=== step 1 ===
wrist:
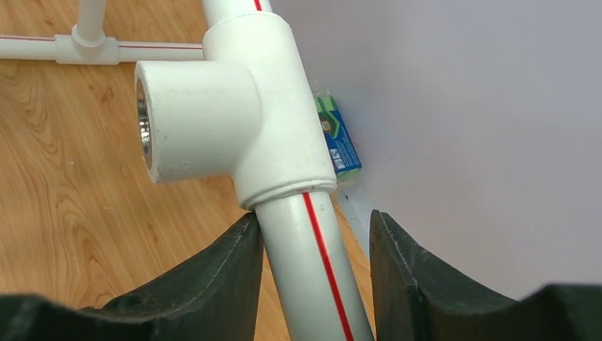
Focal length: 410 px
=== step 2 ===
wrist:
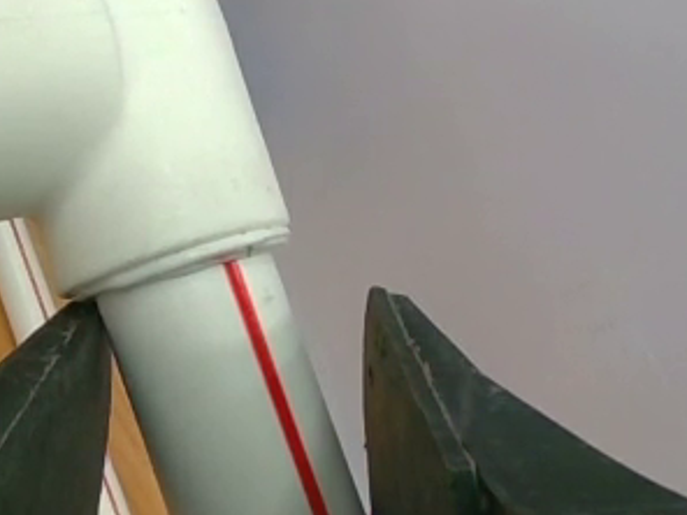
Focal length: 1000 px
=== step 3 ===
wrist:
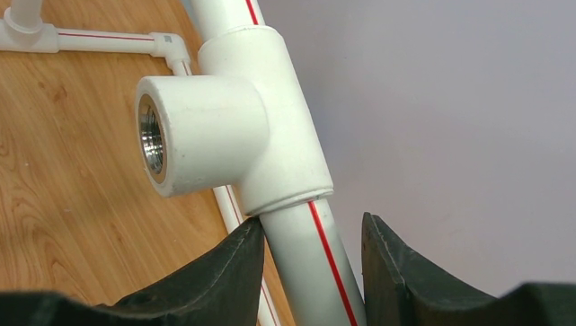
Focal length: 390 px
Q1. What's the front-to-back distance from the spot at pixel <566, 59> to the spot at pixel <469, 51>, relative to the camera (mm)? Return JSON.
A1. {"value_mm": 56}

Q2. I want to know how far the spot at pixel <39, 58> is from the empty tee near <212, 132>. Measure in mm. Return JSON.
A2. {"value_mm": 481}

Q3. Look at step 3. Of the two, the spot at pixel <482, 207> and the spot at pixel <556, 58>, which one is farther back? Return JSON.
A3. {"value": "spot at pixel <482, 207>"}

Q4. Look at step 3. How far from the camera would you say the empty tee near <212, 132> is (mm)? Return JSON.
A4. {"value_mm": 113}

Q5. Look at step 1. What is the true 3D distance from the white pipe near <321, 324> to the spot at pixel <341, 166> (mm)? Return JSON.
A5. {"value_mm": 446}

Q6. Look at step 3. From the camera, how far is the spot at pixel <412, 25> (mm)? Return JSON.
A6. {"value_mm": 452}

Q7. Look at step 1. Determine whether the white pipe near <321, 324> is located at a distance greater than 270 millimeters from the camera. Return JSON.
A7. {"value": false}

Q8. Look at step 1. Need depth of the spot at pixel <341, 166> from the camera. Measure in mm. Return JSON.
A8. {"value_mm": 558}

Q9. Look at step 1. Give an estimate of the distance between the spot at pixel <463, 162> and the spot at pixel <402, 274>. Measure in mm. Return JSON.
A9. {"value_mm": 427}

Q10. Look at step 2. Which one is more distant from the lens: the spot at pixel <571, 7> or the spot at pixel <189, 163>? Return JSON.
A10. {"value": "spot at pixel <571, 7>"}

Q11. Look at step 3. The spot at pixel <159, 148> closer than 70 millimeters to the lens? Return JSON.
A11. {"value": false}

